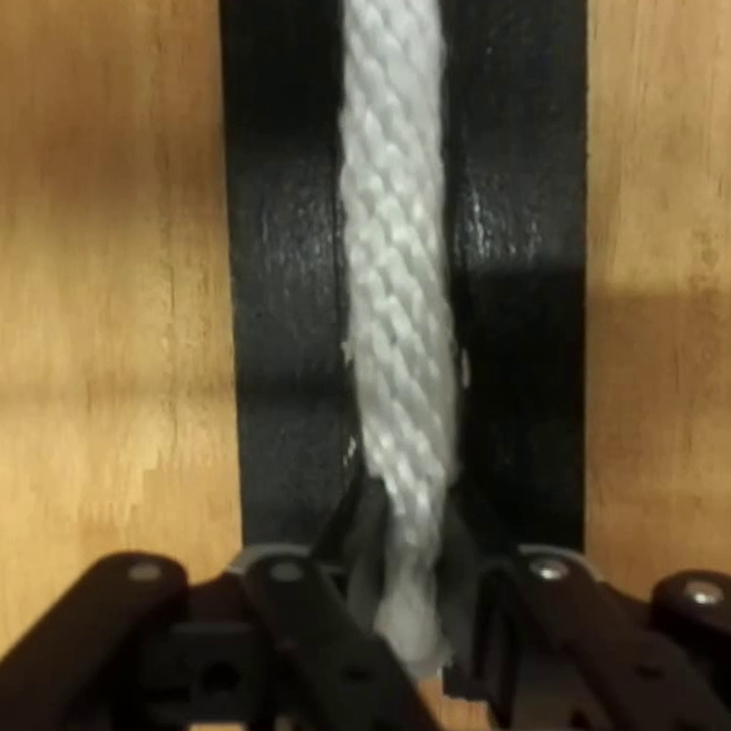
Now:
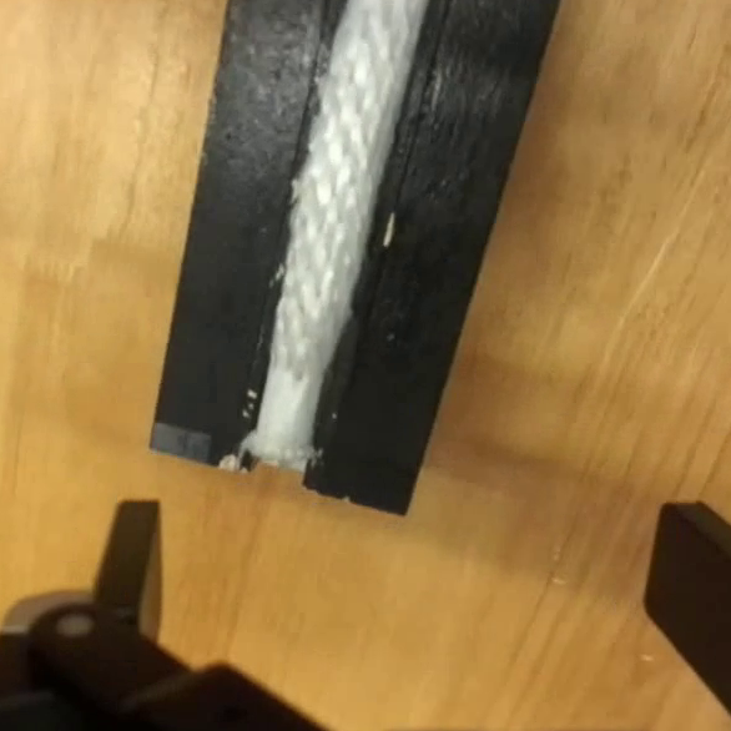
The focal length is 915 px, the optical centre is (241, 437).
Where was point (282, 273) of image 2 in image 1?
[359, 451]
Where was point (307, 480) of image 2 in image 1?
[449, 687]
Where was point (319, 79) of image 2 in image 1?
[342, 229]
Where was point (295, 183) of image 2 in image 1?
[345, 346]
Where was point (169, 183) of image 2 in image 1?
[210, 393]
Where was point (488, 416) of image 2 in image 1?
[638, 560]
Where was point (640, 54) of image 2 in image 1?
[683, 128]
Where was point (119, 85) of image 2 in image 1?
[138, 308]
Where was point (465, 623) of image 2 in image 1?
out of view
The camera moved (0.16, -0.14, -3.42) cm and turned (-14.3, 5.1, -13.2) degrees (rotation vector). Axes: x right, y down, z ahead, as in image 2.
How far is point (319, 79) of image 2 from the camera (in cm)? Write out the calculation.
Match in image 1: (342, 229)
Lens distortion: small
Corrected for the turn = (342, 229) rotated by (14.3, -5.1, 13.2) degrees = (342, -4)
Disparity in y = -4 - 79 = -83 px
Pixels from centre = -4 - 437 = -441 px
Depth = (focal length * move down - pixels from centre * move ahead) / disparity = (915 * (-0.14) - (-441) * (-3.42)) / (-83) = (-128.1 - 1508.22) / (-83) = -1636.32 / (-83) = 19.7 cm
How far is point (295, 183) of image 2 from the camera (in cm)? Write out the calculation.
Match in image 1: (345, 346)
Lens distortion: small
Corrected for the turn = (345, 346) rotated by (14.3, -5.1, 13.2) degrees = (313, 127)
Disparity in y = 127 - 183 = -56 px
Pixels from centre = 127 - 437 = -310 px
Depth = (focal length * move down - pixels from centre * move ahead) / disparity = (915 * (-0.14) - (-310) * (-3.42)) / (-56) = (-128.1 - 1060.2) / (-56) = -1188.3 / (-56) = 21.2 cm
